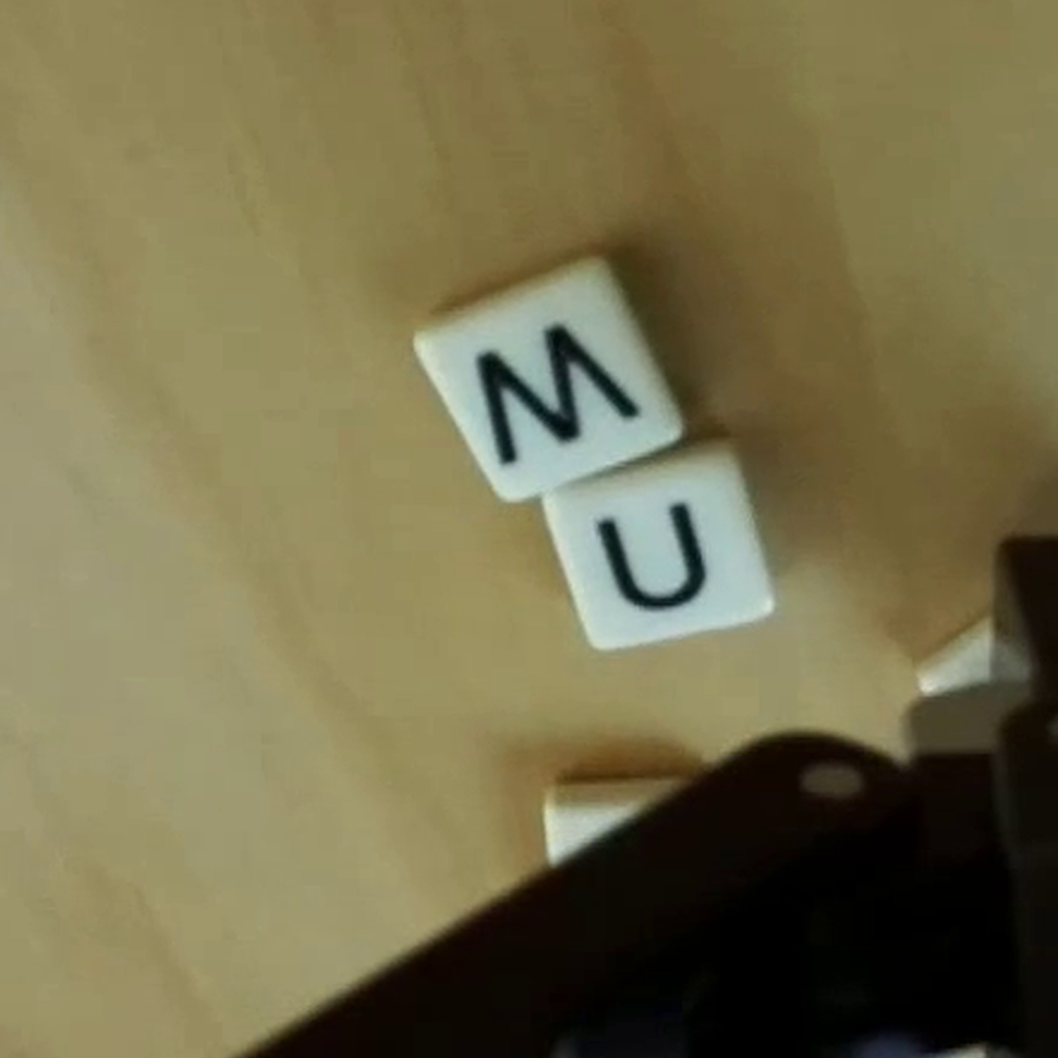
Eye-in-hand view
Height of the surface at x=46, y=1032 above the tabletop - 0.0 centimeters.
